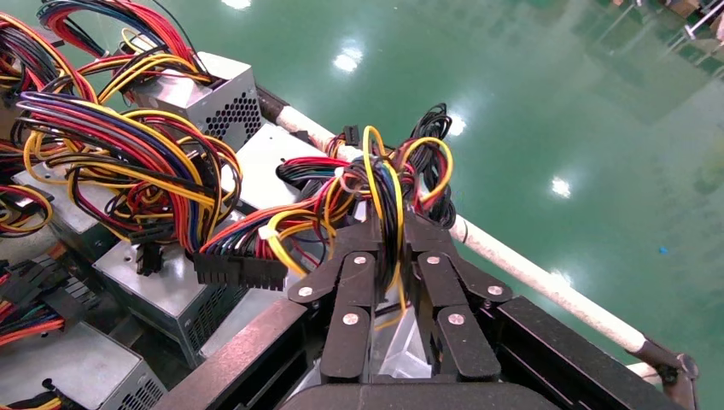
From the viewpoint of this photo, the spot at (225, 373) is 0.074 metres away.
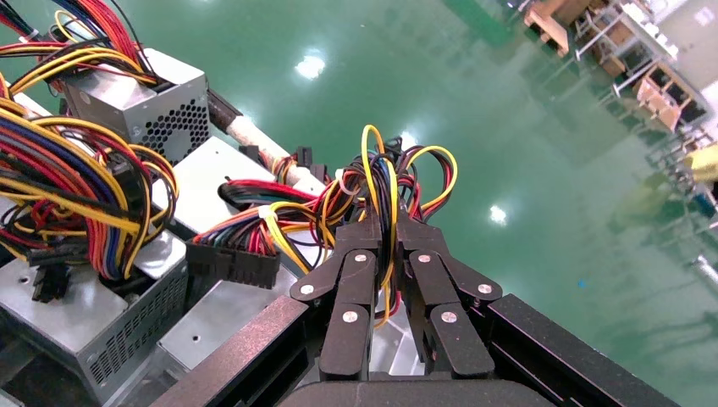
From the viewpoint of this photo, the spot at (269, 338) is 0.084 metres away.
